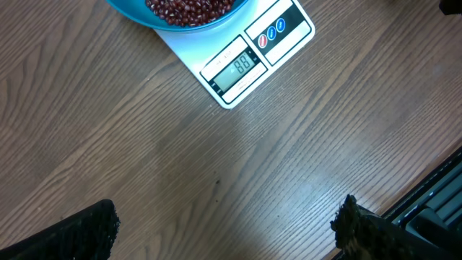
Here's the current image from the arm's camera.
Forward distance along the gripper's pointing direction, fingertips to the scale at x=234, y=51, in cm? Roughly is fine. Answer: 23 cm
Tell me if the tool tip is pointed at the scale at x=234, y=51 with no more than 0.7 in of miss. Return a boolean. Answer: False
